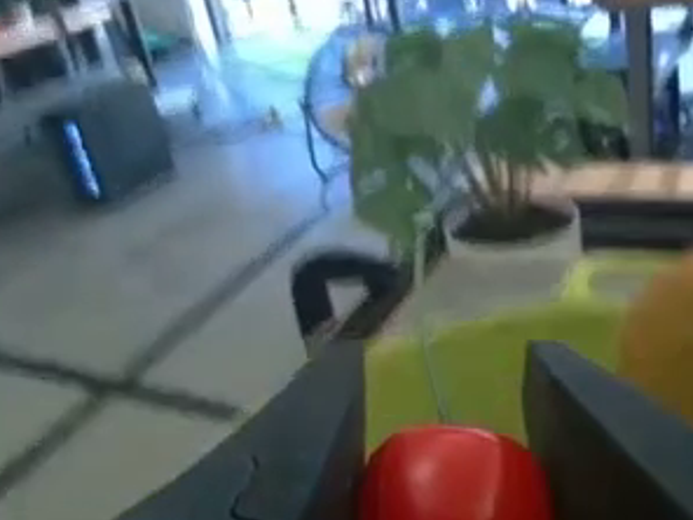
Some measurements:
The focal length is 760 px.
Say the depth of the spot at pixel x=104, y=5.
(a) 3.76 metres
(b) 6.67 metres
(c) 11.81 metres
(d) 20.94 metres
a
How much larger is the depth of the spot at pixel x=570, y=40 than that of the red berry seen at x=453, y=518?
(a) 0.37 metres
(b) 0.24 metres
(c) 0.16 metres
a
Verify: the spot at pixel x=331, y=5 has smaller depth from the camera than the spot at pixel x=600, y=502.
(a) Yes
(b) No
b
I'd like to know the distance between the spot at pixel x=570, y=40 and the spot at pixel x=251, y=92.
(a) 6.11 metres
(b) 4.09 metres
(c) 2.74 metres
b
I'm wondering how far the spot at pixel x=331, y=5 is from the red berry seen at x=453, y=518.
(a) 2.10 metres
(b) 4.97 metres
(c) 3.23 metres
b
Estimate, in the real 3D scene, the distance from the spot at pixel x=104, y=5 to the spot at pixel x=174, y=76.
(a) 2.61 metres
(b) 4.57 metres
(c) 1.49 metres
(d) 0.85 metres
d
